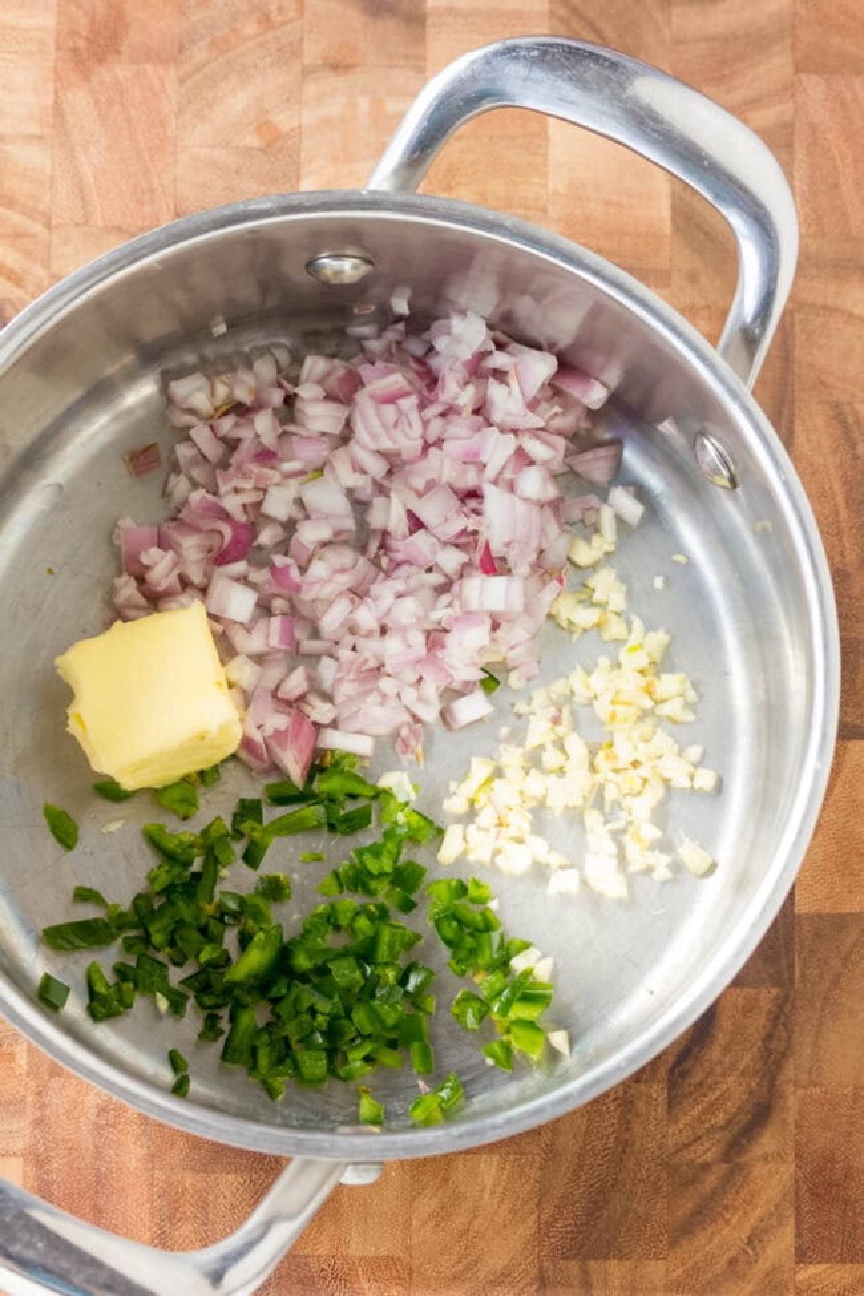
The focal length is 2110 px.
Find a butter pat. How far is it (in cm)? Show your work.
Location: (152, 698)
Opposite edges: (124, 622), (178, 778)
Apparent span = √((178 - 124)² + (778 - 622)²) = 165 px
True span ≈ 4.0 cm
Distance = focal length × true span / apparent span = 2110 × 4.0 / 165 = 51.2 cm
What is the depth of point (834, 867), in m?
0.543
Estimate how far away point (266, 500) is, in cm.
53.9
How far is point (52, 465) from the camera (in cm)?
54.6
